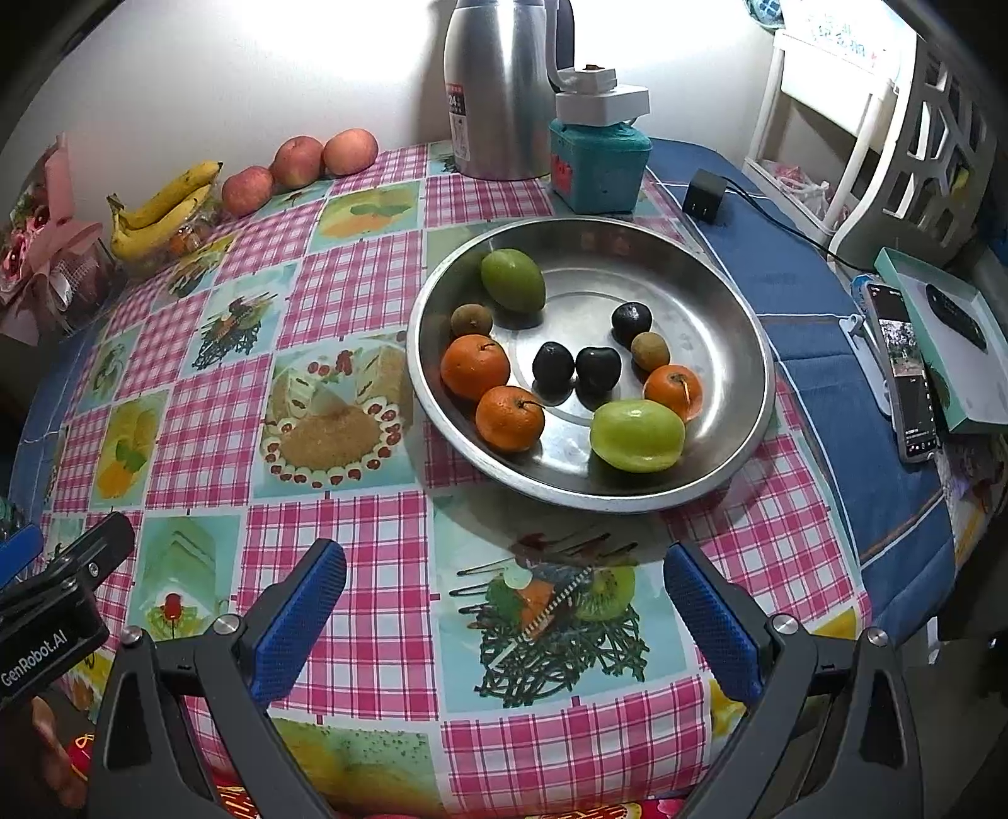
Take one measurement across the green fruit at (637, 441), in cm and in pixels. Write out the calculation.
True size ≈ 3.7 cm
Opposite edges: (637, 400), (637, 472)
Size in the image = 472 − 400 = 72 px
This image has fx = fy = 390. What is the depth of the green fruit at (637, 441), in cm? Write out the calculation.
Distance = focal length × true size / size in the image = 390 × 3.7 / 72 = 20.0 cm
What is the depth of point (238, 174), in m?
0.349
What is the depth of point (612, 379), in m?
0.221
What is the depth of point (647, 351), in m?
0.225
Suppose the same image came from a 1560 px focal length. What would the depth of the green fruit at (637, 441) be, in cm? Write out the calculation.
Distance = focal length × true size / size in the image = 1560 × 3.7 / 72 = 80.2 cm
